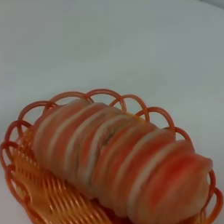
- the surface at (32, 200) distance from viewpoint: 29.4 cm
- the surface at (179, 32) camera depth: 56.2 cm
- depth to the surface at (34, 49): 55.2 cm
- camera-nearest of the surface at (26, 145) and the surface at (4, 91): The surface at (26, 145)
